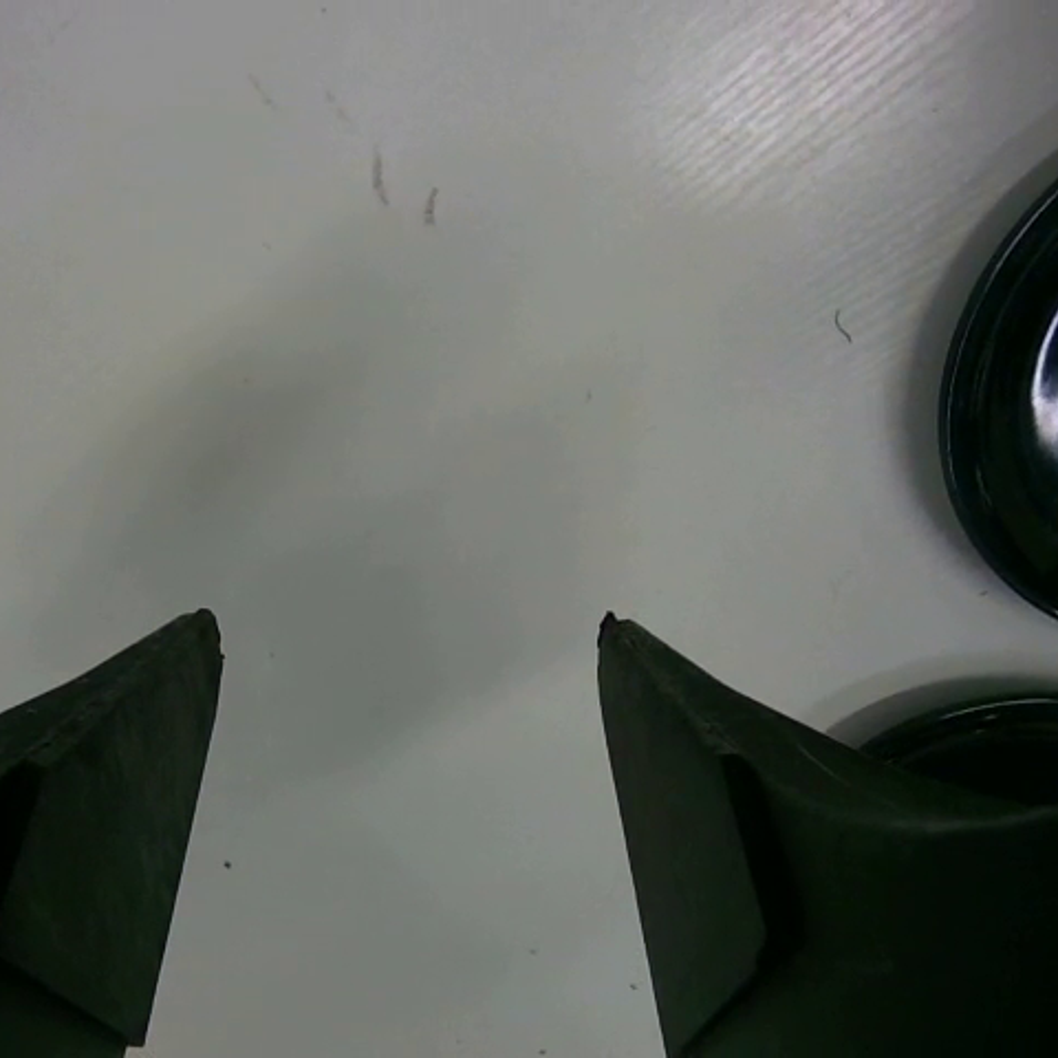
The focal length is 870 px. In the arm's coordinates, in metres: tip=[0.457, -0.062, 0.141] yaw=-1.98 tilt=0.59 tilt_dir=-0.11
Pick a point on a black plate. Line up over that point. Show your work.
Black plate: pixel (1043, 380)
Where the gripper would land: (502, 467)
Gap right in the picture ~ 0.146 m
Gap up in the picture ~ 0.031 m
Picture right, in the arm's axes = (cos(yaw), sin(yaw)) = (cos(-1.98), sin(-1.98)) = (-0.398, -0.917)
Picture up, in the arm's axes = (-sin(yaw), cos(yaw)) = (0.917, -0.398)
Move = gap right * picture right + gap up * picture up = 0.146 * (-0.398, -0.917) + 0.031 * (0.917, -0.398) = (-0.030, -0.146) m
Target = tip + move = (0.457, -0.062) + (-0.030, -0.146) = (0.427, -0.208) m
Length of the move = sqrt((-0.030)**2 + (-0.146)**2) = 0.149 m
Lined up to begin with (within 0.02 m)? 0.149 >= 0.02, so no
